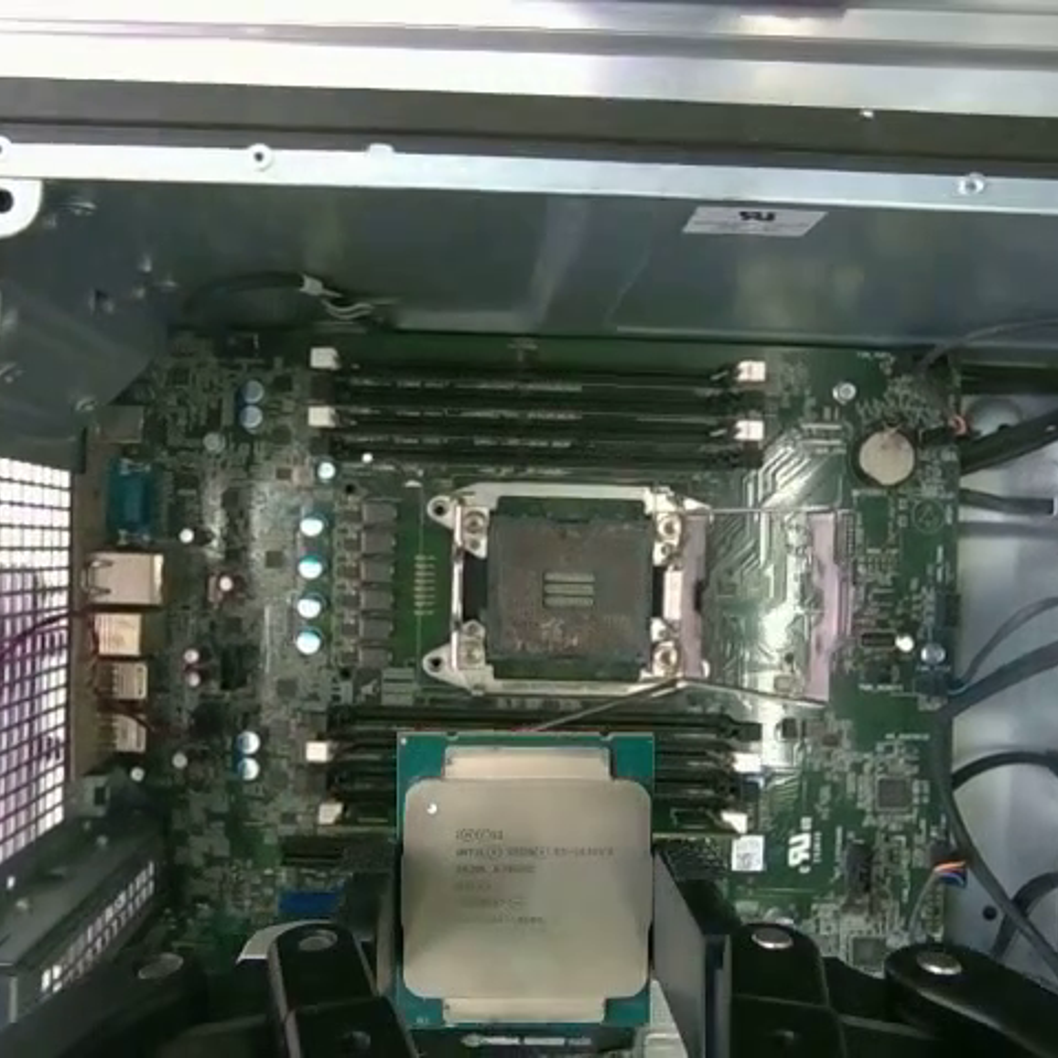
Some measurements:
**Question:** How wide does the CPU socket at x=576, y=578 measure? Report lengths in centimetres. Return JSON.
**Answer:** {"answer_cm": 8.6}

